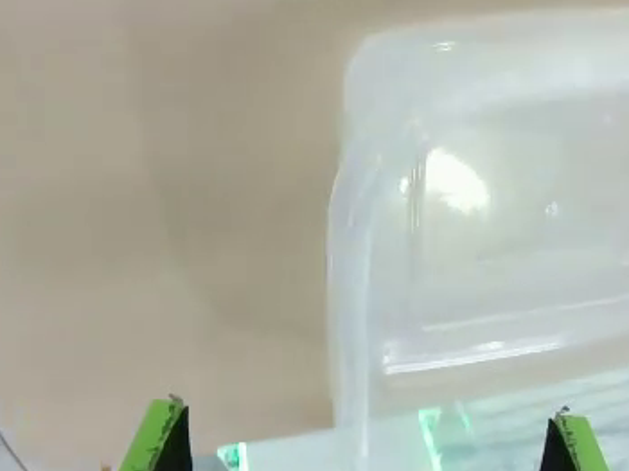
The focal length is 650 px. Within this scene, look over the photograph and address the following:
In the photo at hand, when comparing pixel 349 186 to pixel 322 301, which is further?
pixel 322 301

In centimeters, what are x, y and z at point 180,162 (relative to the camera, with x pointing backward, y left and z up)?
(-23.0, 4.8, 2.6)

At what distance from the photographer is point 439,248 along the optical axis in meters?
0.268

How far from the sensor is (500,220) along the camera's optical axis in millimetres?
264

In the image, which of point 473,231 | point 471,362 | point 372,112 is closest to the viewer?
point 372,112

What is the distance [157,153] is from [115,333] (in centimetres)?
8.7

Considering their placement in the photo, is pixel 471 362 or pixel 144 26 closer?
pixel 144 26

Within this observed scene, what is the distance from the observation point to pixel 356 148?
0.233m

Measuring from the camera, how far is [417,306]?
28.4cm

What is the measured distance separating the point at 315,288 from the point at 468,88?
103 millimetres

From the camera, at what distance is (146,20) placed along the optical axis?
0.201 meters

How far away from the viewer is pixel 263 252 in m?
0.256

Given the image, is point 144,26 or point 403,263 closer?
point 144,26

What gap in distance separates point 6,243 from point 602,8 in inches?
9.65

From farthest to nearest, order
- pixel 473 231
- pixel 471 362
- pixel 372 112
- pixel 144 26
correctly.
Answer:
pixel 471 362, pixel 473 231, pixel 372 112, pixel 144 26

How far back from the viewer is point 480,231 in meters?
0.266

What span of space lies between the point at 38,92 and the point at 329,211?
11.6 centimetres

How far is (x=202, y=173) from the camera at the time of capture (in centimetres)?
23.4

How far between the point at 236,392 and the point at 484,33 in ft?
0.627

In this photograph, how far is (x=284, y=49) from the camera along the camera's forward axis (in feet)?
0.700

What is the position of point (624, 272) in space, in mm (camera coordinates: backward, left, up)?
(-290, -150, -17)

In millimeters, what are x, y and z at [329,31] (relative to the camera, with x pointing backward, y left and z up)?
(-212, -5, 69)

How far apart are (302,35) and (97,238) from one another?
0.357 ft
